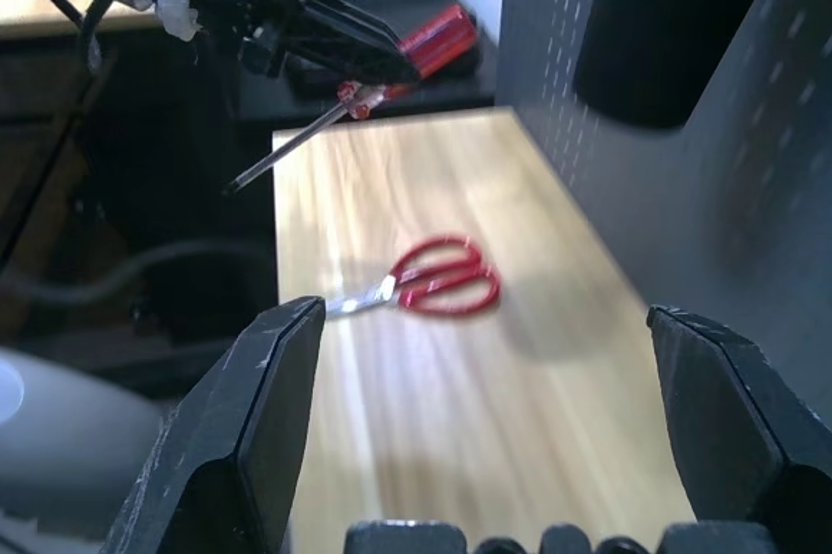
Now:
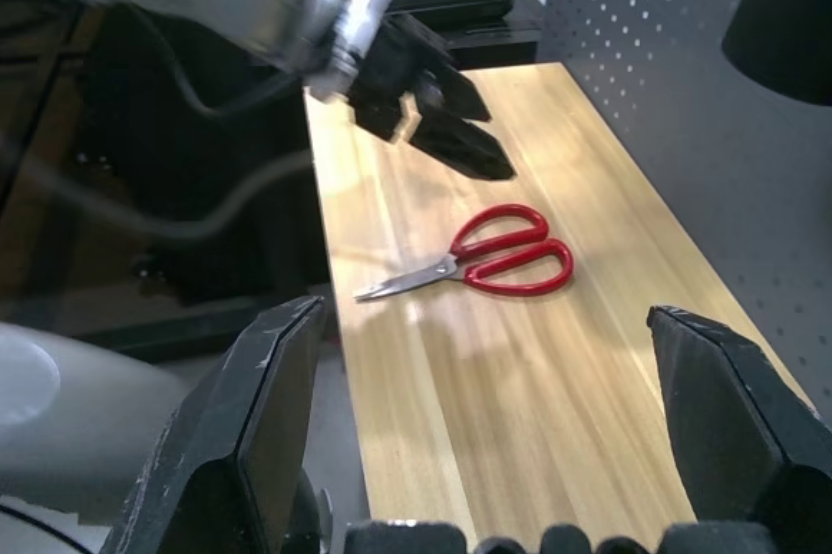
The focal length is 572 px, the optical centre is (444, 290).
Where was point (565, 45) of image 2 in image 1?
[517, 89]
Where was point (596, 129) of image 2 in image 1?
[537, 168]
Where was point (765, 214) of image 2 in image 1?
[667, 237]
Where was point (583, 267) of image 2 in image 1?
[510, 290]
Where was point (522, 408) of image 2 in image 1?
[441, 417]
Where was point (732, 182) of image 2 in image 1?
[641, 210]
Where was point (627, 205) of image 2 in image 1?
[559, 235]
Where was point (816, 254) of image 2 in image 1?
[706, 271]
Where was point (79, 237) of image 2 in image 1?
[79, 282]
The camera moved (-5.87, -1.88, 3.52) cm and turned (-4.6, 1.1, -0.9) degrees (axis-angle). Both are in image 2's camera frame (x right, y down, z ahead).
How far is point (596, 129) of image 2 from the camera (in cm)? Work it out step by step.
Same point in image 1: (537, 168)
Lens distortion: small
With the camera's turn undone = (537, 168) rotated by (4.6, -1.1, 0.9) degrees = (530, 121)
Parallax in x = 530 - 596 = -66 px
Pixels from centre = 530 - 444 = 86 px
Depth = (focal length * move right - pixels from centre * move ahead) / parallax = (572 * (-5.87) - 86 * 3.52) / (-66) = (-3357.64 - 302.72) / (-66) = -3660.36 / (-66) = 55.5 cm
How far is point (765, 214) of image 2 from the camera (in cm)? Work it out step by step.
Same point in image 1: (667, 237)
Lens distortion: small
With the camera's turn undone = (667, 237) rotated by (4.6, -1.1, 0.9) degrees = (658, 194)
Parallax in x = 658 - 765 = -107 px
Pixels from centre = 658 - 444 = 214 px
Depth = (focal length * move right - pixels from centre * move ahead) / parallax = (572 * (-5.87) - 214 * 3.52) / (-107) = (-3357.64 - 753.28) / (-107) = -4110.92 / (-107) = 38.4 cm
